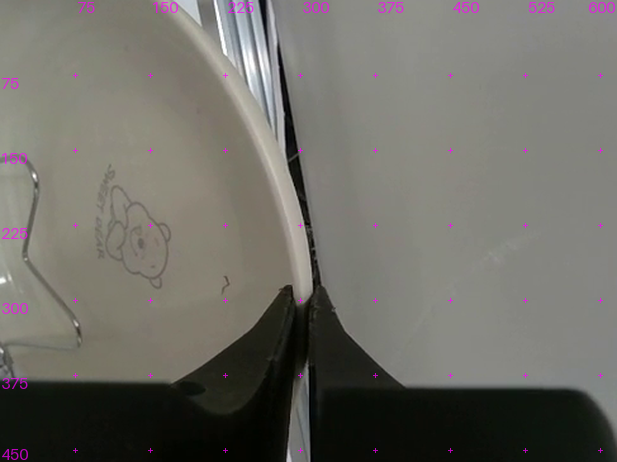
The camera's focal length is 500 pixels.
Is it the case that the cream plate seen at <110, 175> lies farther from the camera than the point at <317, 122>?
No
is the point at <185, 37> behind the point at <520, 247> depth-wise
No
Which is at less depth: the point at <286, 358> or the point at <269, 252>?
point at <286, 358>
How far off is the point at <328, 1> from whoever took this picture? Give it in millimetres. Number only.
393
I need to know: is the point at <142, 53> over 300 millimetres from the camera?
No
